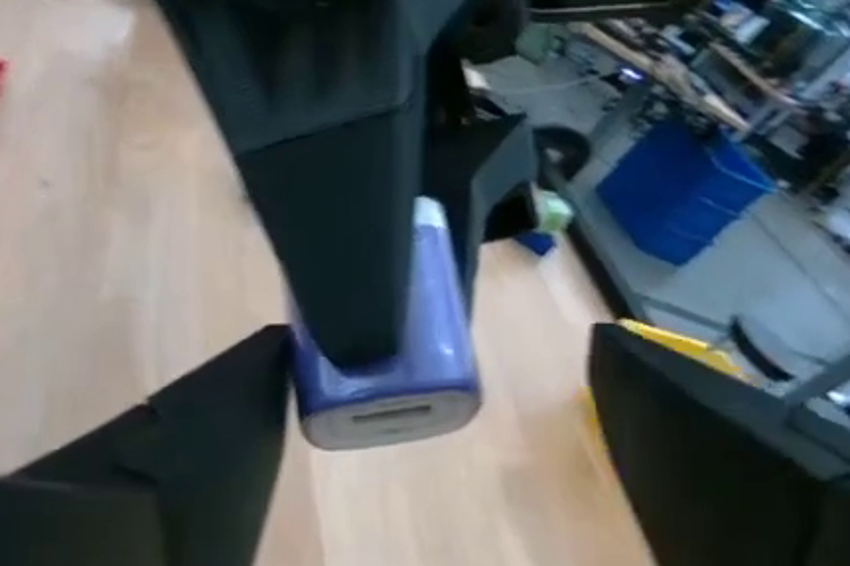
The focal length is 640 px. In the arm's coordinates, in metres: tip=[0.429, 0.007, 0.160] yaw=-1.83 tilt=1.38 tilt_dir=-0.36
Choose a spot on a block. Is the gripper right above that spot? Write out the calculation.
Block: at (395, 365)
Going straight down, the gripper lands at: (440, 346)
Error right in the picture ~ -0.011 m
Error up in the picture ~ -0.013 m
Picture right, in the arm's axes = (cos(yaw), sin(yaw)) = (cos(-1.83), sin(-1.83)) = (-0.256, -0.967)
Picture up, in the arm's axes = (-sin(yaw), cos(yaw)) = (0.967, -0.256)
Move = error right * picture right + error up * picture up = -0.011 * (-0.256, -0.967) + (-0.013) * (0.967, -0.256) = (-0.010, 0.014) m
New position = tip + move = (0.429, 0.007) + (-0.010, 0.014) = (0.419, 0.021) m
Length of the move = sqrt((-0.010)**2 + 0.014**2) = 0.017 m
Lined up (within 0.02 m)? 0.017 < 0.02, so yes
